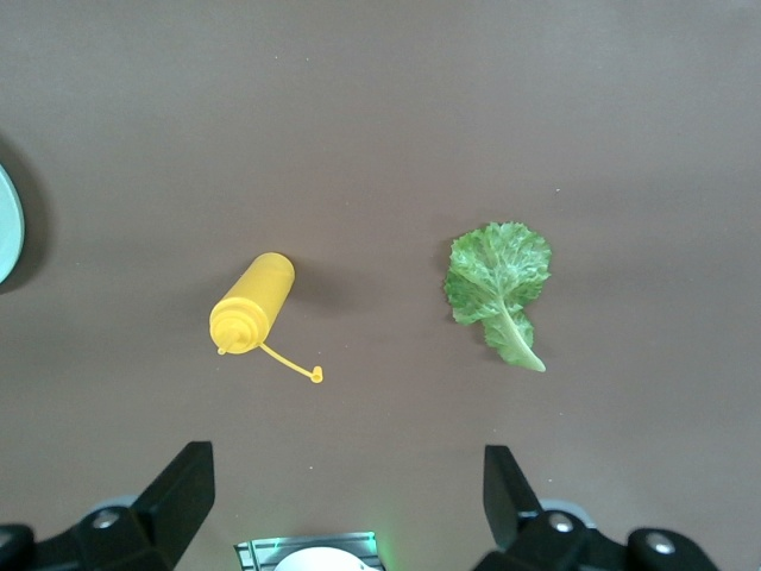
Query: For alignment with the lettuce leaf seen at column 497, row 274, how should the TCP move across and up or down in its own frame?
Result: Move the gripper 13.4 centimeters right and 3.6 centimeters up.
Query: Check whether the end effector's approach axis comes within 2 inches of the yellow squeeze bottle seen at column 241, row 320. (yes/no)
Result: No
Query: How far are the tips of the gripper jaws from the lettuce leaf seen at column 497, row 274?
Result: About 35.5 centimeters straight-line.
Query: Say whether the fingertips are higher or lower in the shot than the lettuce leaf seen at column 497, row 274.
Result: The fingertips are lower in the shot.
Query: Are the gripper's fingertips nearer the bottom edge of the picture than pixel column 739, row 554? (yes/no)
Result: No.
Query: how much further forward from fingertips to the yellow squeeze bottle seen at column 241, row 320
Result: 19.6 centimeters more.
